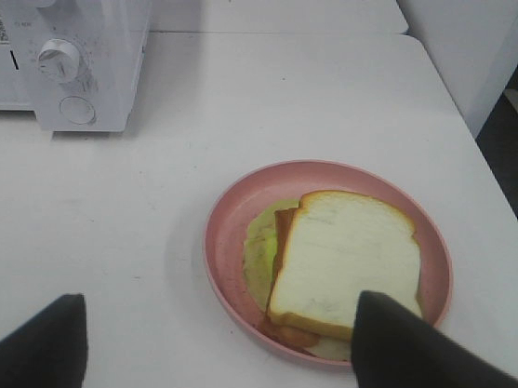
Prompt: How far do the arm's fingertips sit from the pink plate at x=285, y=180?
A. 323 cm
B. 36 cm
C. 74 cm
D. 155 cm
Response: B

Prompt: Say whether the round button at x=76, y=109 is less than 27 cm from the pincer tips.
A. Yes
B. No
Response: B

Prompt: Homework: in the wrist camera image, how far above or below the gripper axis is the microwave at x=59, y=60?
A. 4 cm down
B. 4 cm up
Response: B

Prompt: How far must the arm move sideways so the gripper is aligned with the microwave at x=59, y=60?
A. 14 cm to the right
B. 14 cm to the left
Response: B

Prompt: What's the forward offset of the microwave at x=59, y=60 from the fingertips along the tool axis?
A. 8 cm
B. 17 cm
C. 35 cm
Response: C

